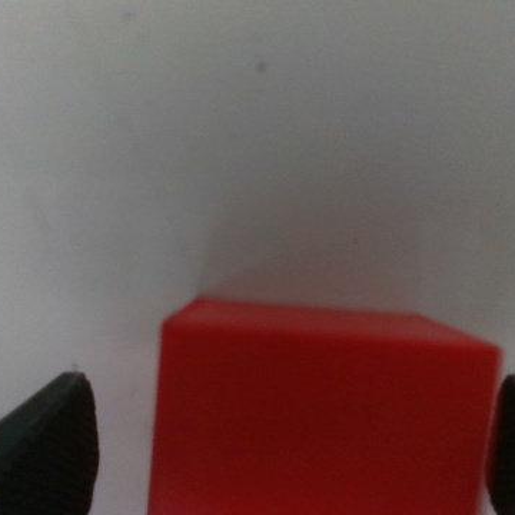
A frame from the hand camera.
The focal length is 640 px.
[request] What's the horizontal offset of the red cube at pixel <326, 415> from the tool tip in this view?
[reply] Right: 0.6 cm.
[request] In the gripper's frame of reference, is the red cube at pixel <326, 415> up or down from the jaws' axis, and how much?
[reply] Up: 1.2 cm.
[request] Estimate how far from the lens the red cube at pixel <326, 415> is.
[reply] 10.5 cm.
